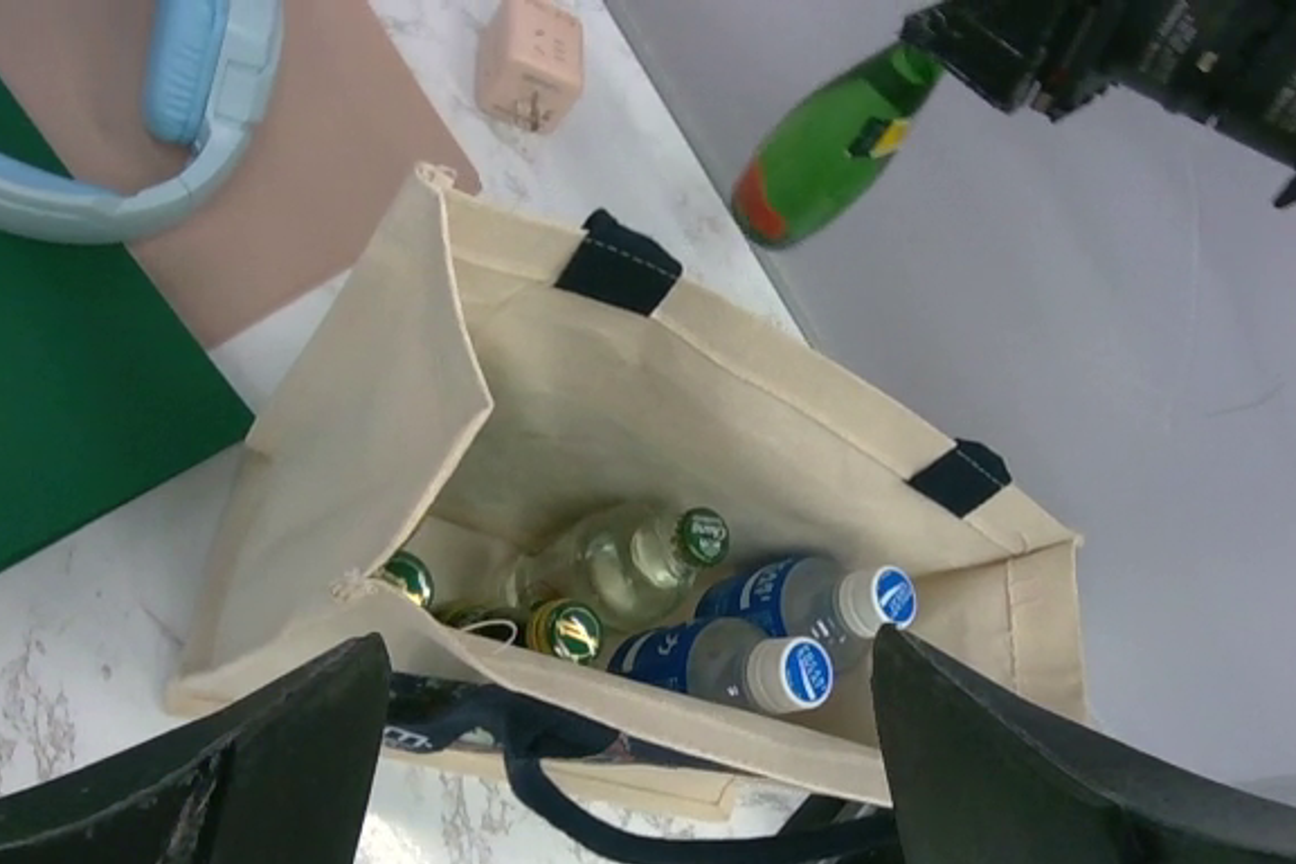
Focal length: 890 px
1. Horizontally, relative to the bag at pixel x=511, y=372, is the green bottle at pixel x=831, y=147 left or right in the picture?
Right
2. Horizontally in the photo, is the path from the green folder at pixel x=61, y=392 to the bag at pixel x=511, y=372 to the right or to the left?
Right
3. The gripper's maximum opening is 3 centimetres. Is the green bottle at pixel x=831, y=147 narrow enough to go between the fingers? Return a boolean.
False
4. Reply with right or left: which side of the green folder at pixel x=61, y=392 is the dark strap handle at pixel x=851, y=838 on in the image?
Right
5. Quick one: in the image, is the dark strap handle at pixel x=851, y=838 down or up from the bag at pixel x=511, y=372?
Down
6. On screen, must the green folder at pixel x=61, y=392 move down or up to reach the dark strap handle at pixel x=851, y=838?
Down
